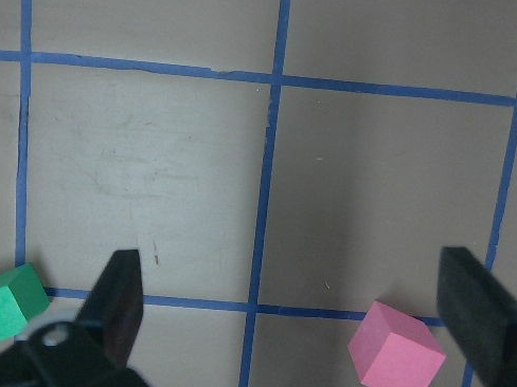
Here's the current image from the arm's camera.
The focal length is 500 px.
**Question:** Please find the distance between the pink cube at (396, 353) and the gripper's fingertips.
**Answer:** Close to 14.3 inches.

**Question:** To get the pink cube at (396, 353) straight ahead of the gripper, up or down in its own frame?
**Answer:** For pointing at the pink cube at (396, 353), the required vertical shift in gripper coordinates is down.

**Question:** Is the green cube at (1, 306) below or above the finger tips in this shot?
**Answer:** In the shot, the green cube at (1, 306) is below the finger tips.

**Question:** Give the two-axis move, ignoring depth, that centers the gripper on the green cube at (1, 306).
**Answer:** Just 9.7 inches to the left and 6.7 inches down.

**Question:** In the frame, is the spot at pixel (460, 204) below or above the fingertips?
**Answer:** In the frame, the spot at pixel (460, 204) is above the fingertips.

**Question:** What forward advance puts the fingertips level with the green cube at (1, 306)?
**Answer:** Close to 10.1 inches.

